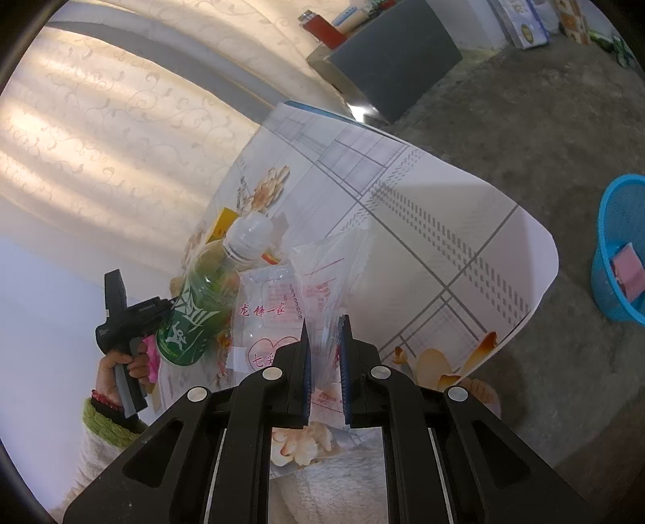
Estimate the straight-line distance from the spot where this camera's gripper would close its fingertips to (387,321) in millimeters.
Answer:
32

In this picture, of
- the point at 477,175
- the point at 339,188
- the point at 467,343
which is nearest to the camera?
the point at 467,343

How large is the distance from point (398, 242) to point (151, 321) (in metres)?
0.30

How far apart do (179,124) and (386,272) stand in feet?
3.60

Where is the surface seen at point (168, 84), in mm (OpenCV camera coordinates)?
(-670, -751, 655)

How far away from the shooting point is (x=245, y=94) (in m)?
0.80

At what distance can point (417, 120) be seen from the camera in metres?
0.79

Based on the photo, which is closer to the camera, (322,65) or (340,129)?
(340,129)

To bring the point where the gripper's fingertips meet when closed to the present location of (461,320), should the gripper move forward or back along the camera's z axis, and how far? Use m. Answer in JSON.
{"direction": "back", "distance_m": 0.023}

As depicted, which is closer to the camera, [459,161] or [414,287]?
[414,287]

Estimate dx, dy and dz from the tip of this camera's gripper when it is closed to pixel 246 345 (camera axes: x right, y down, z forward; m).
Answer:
(-0.058, 0.018, 0.027)

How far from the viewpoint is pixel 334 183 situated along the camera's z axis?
0.21m

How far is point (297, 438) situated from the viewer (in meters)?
0.15

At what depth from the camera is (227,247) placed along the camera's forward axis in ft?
0.72

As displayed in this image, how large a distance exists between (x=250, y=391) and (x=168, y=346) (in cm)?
25.1

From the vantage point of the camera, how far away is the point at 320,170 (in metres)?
0.24

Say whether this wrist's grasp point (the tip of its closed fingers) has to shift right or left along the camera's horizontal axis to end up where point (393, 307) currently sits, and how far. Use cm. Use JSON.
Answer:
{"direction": "right", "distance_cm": 3.5}

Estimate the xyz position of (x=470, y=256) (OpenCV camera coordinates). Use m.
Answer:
(0.072, -0.004, 0.111)

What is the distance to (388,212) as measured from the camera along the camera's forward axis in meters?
0.16

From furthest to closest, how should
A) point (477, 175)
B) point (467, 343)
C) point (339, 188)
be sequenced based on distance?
point (477, 175) → point (339, 188) → point (467, 343)

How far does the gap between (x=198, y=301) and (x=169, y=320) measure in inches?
2.54

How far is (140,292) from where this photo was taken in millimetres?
1040

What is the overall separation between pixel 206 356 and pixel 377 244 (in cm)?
27.1

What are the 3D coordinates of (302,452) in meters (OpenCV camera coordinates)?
(-0.019, 0.135, 0.141)

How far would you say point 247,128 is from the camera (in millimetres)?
936

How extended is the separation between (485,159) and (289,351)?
0.74 meters
